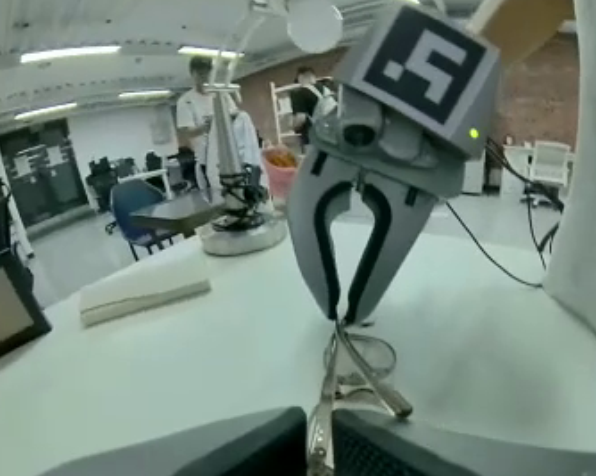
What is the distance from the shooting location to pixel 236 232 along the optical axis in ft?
1.392

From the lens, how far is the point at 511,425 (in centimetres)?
10.9

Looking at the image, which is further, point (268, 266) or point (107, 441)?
point (268, 266)

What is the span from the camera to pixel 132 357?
210 millimetres

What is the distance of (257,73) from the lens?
16.521ft

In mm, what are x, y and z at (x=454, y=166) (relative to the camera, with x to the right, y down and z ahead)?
(100, -48, 158)

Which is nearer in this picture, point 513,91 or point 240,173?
point 240,173

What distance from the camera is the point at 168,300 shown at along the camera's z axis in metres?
0.293

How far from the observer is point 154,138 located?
5.214m

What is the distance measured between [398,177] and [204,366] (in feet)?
0.659

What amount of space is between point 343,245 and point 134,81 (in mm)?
6262

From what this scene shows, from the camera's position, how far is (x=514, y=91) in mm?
3179

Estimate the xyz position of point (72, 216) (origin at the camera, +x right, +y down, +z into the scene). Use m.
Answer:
(-4.424, -0.529, 4.506)

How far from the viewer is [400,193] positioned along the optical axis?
0.166 meters

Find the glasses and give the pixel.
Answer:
(347, 371)

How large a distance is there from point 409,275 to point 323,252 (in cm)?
15.9

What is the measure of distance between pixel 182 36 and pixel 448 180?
16.097 ft

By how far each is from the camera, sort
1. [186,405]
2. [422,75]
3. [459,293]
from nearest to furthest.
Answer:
[422,75], [186,405], [459,293]
